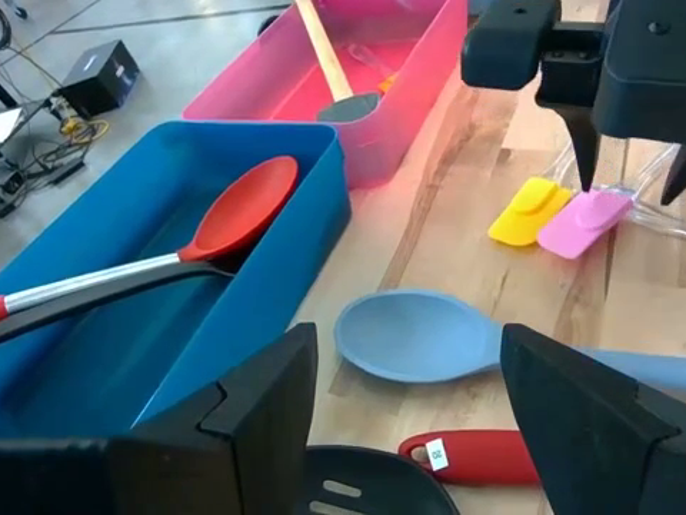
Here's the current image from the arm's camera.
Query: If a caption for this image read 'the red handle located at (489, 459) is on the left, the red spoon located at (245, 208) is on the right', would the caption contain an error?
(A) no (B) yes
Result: B
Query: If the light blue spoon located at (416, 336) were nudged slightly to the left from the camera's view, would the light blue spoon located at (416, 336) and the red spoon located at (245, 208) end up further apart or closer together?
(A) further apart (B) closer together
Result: B
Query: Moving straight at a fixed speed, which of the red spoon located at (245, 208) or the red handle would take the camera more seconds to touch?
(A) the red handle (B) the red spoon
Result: B
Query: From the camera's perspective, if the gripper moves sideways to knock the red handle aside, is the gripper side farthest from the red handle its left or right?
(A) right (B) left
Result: B
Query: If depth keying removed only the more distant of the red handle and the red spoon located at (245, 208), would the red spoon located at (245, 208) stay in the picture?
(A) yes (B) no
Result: B
